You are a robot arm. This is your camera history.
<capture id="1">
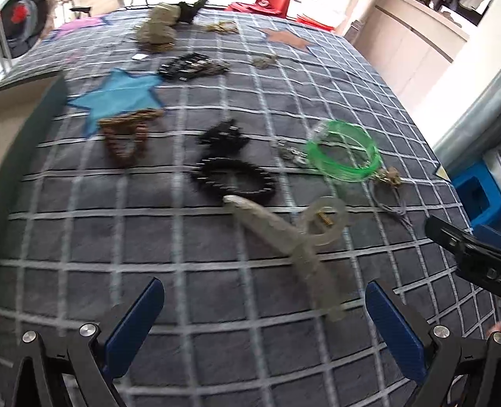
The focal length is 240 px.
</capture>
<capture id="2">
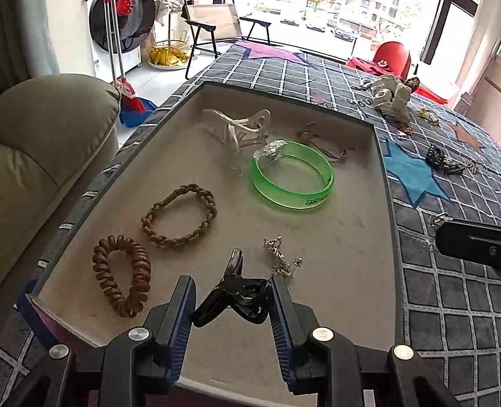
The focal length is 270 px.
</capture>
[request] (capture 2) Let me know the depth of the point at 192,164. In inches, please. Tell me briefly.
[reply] I'd say 9.5 inches.
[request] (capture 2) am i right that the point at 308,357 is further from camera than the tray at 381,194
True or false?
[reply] False
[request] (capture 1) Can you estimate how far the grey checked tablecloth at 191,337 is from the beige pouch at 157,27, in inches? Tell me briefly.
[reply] That's roughly 15.3 inches.
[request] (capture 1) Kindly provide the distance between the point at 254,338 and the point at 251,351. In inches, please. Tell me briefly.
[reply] The distance is about 0.3 inches.
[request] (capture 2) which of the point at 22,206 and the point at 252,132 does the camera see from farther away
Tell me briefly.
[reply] The point at 22,206 sits farther back.
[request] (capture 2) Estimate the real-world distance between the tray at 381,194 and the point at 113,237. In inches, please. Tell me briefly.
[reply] My estimate is 8.6 inches.
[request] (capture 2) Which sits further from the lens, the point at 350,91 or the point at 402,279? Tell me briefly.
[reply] the point at 350,91
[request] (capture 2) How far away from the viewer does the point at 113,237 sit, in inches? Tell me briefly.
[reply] The depth is 6.6 inches.
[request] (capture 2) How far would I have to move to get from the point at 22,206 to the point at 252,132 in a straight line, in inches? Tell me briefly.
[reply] Straight line: 15.1 inches.
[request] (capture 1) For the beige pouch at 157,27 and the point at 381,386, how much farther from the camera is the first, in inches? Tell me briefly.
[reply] I'd say 5.9 inches.
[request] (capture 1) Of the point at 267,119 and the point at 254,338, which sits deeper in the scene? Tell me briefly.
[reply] My answer is the point at 267,119.
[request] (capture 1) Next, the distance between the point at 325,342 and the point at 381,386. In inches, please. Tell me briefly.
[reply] ~2.6 inches
